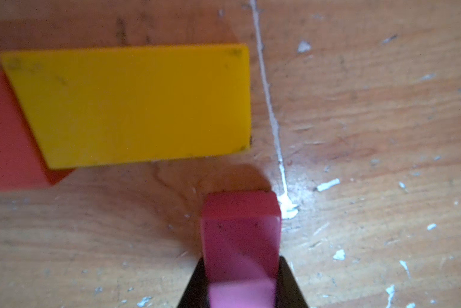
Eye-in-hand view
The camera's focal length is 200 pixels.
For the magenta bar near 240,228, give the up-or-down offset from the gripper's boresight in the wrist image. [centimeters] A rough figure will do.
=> up by 4cm
